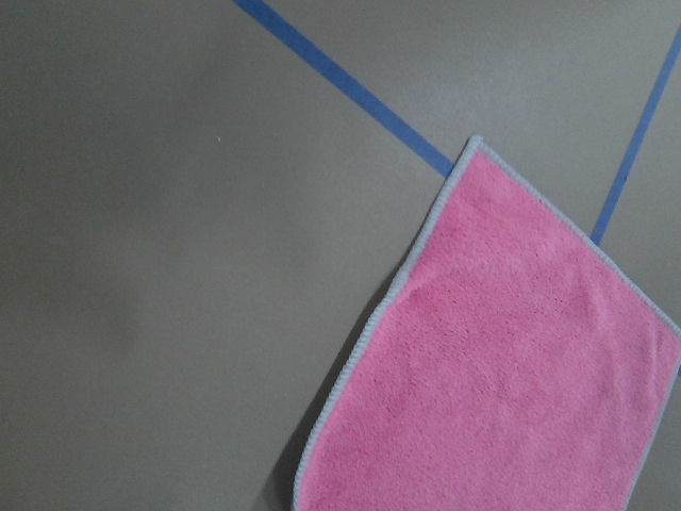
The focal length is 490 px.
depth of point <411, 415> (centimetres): 27.2
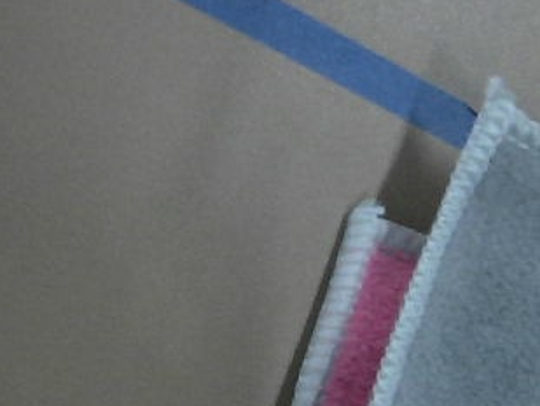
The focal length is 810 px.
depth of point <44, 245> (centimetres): 15.3
